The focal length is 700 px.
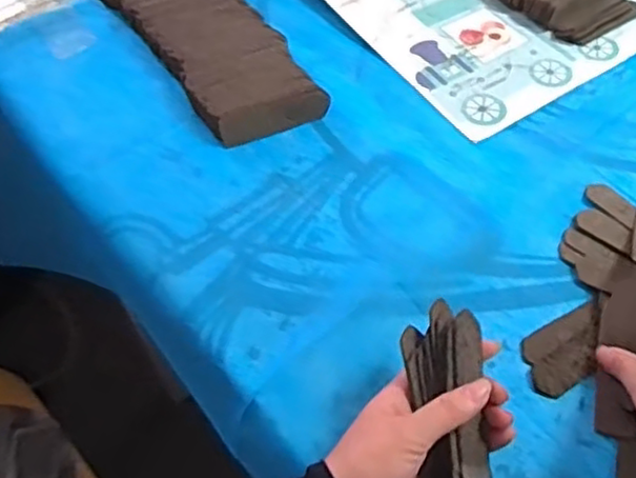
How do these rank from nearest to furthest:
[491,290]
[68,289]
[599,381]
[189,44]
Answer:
1. [599,381]
2. [491,290]
3. [189,44]
4. [68,289]

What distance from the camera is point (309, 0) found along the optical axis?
2.351ft

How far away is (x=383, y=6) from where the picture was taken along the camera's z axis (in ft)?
2.295

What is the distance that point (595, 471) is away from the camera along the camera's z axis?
426 mm

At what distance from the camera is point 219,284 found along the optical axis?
0.524 metres

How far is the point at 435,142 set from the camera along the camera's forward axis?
0.591 m

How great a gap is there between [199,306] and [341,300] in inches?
3.98

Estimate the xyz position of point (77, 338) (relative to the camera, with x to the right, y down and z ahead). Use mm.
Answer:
(-397, 163, 1231)

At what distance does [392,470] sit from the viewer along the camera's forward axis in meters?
0.381

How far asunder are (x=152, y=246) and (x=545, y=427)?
310mm

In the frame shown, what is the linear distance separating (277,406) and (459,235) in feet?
0.612

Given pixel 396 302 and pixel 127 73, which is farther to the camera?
pixel 127 73

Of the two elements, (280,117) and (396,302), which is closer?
(396,302)

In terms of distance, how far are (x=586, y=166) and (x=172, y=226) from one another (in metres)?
0.337

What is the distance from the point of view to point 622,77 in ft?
2.029

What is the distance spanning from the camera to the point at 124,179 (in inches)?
23.39

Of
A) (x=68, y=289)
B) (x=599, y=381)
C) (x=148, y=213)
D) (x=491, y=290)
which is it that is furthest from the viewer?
(x=68, y=289)

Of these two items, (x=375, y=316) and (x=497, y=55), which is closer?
(x=375, y=316)

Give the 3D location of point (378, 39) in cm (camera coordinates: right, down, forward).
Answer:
(5.9, -19.3, 67.1)

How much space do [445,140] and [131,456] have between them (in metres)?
0.911

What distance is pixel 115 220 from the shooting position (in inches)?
22.47

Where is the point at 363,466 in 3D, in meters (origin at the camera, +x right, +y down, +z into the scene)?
(0.025, 0.121, 0.383)

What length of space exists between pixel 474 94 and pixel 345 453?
1.190ft
